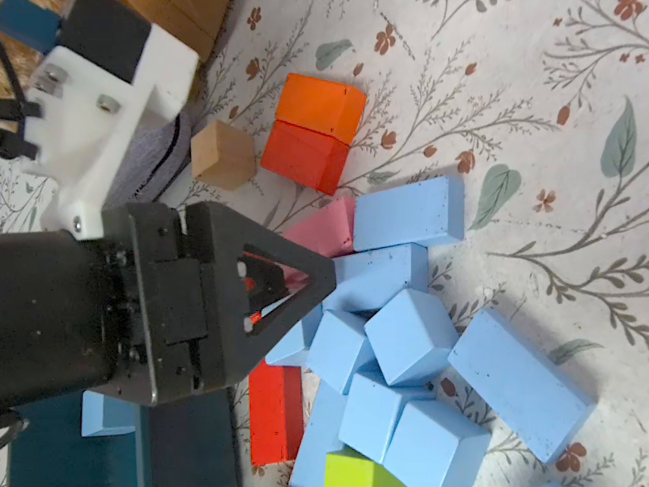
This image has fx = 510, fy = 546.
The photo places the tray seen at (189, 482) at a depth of 277 mm.
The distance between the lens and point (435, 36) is 285 mm.
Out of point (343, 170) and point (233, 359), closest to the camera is point (233, 359).
